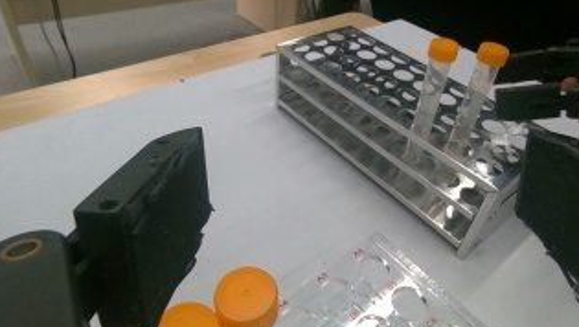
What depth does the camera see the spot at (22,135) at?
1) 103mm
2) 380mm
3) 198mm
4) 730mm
2) 380mm
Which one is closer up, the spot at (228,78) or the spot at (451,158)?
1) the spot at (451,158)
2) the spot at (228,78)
1) the spot at (451,158)
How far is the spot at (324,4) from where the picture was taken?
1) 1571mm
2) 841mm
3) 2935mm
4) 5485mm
1) 1571mm
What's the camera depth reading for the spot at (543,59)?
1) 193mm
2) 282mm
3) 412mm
2) 282mm
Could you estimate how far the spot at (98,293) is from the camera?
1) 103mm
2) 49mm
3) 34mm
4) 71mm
4) 71mm
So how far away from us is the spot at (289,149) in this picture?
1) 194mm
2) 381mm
2) 381mm
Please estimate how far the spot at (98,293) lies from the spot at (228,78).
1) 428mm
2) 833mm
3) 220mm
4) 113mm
1) 428mm
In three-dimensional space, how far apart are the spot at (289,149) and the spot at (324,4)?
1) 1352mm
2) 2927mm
1) 1352mm
